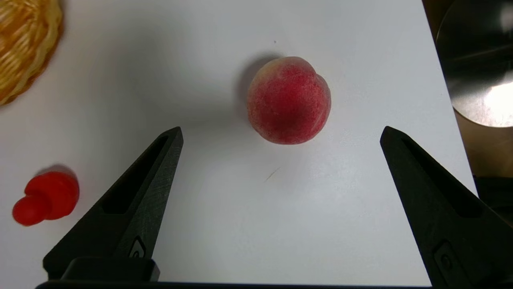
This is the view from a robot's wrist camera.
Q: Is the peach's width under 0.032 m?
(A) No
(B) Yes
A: A
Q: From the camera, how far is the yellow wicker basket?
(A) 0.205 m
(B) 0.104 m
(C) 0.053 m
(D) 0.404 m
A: A
